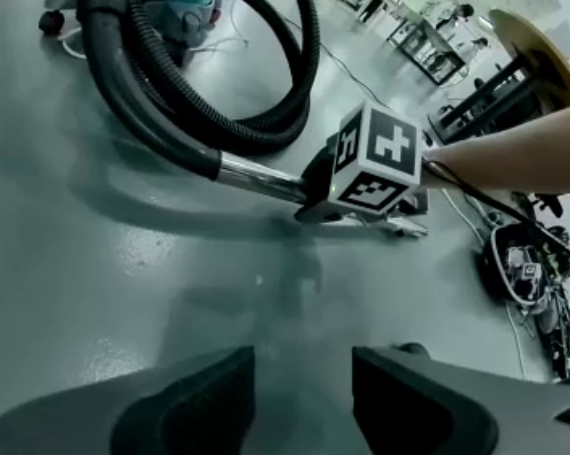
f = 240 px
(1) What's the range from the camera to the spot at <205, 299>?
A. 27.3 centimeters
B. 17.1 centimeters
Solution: A
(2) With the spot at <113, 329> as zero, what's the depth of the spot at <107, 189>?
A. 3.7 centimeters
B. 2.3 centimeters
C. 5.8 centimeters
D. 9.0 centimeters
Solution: C
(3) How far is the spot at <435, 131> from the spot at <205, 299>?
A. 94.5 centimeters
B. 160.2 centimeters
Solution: B
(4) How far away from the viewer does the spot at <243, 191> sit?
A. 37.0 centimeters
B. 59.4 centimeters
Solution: A
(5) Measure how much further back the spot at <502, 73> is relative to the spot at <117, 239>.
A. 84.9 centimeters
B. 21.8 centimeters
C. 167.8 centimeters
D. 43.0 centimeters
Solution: A
